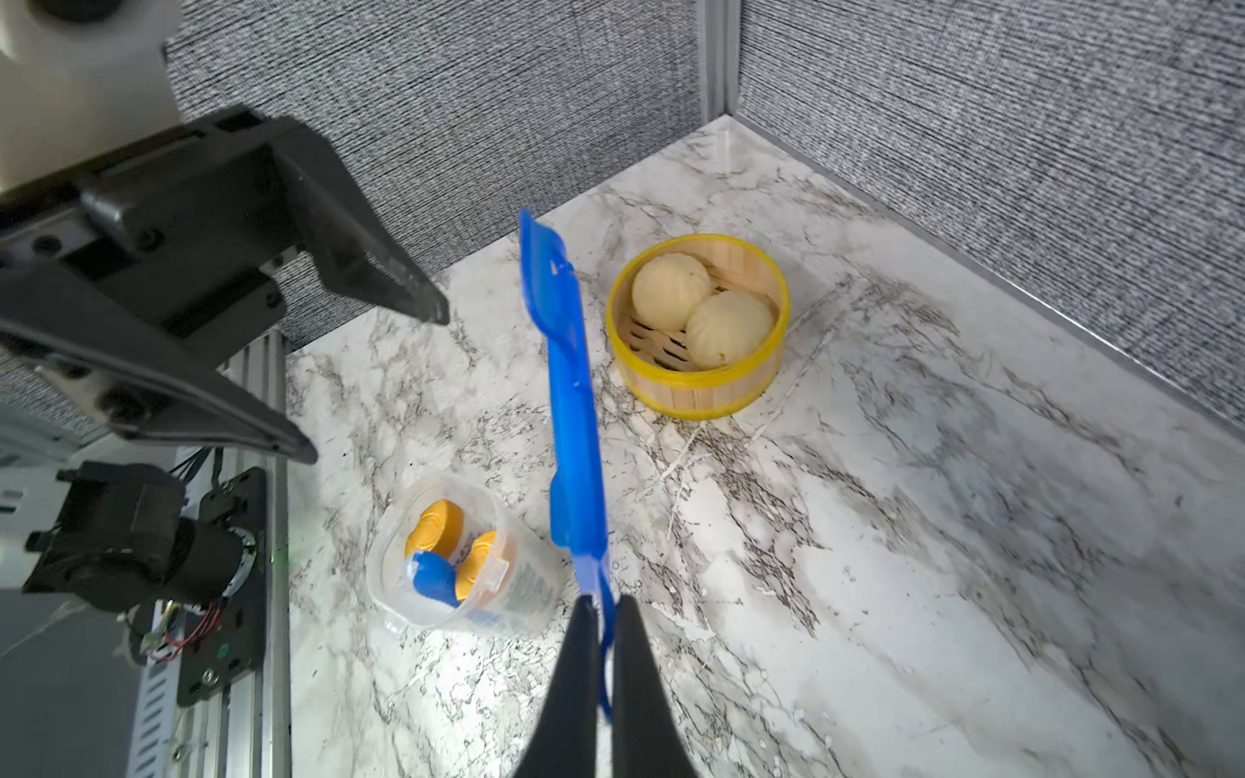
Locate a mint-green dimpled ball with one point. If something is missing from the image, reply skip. skip
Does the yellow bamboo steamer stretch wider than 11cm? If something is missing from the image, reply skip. Yes.
